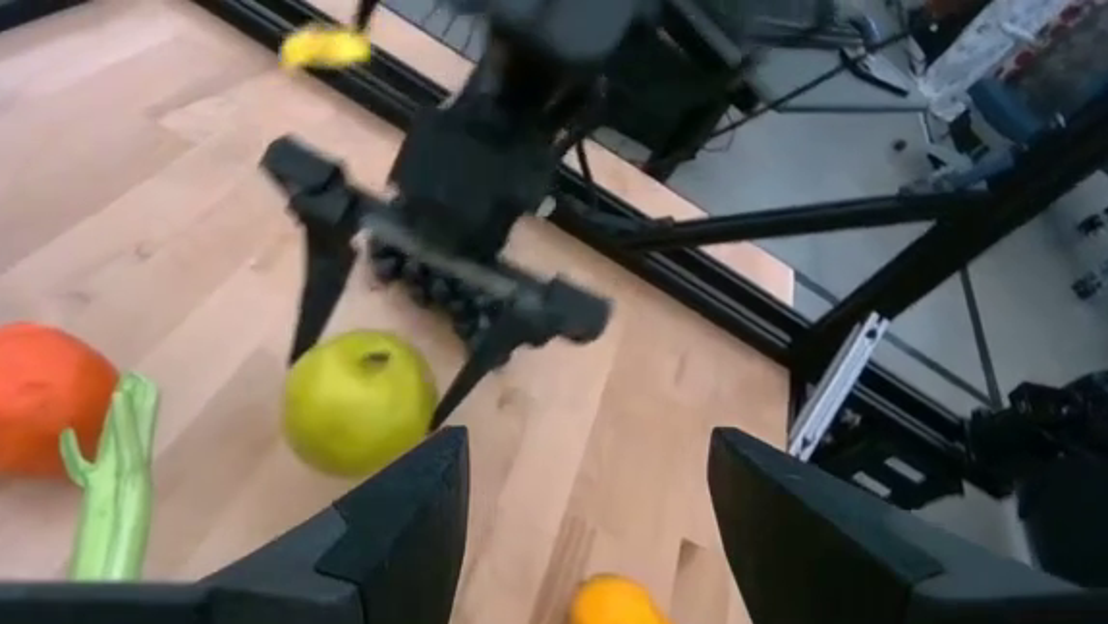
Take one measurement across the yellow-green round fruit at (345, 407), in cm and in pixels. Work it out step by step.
True size ≈ 7.1 cm
Edges: (285, 427), (431, 379)
Apparent size = √((431 − 285)² + (427 − 379)²) = 154 px
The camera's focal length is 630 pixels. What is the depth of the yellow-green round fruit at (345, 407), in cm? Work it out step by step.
Distance from the camera = focal length × true size ÷ apparent size = 630 × 7.1 ÷ 154 = 29.0 cm
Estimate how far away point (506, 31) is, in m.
0.244
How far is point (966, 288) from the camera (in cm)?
318.6
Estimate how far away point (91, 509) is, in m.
0.183
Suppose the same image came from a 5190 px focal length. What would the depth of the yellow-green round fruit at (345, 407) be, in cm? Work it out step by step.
Distance from the camera = focal length × true size ÷ apparent size = 5190 × 7.1 ÷ 154 = 239.3 cm
